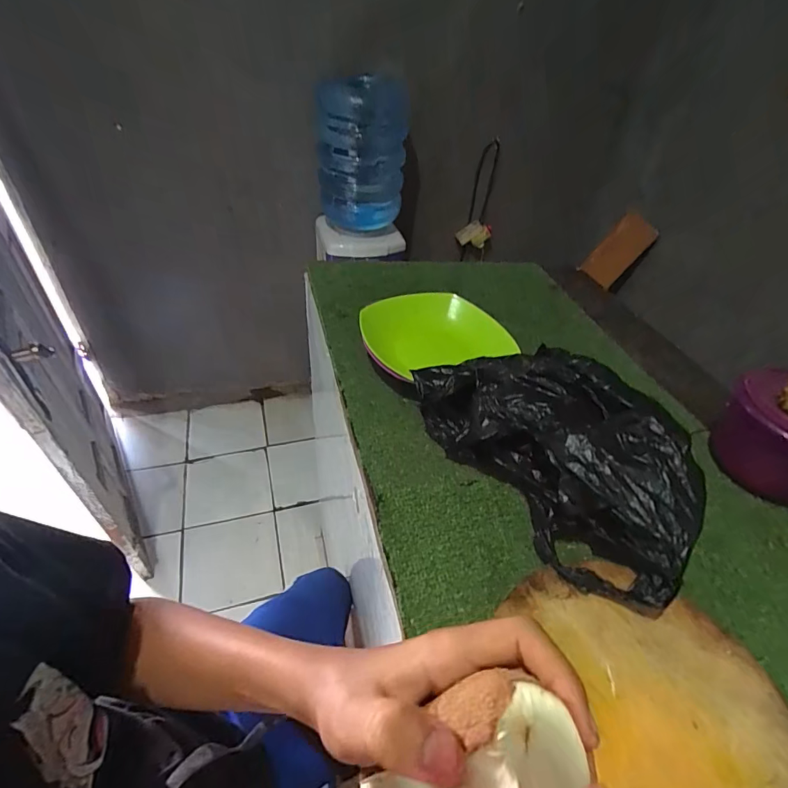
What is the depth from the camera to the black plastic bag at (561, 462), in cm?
44.0
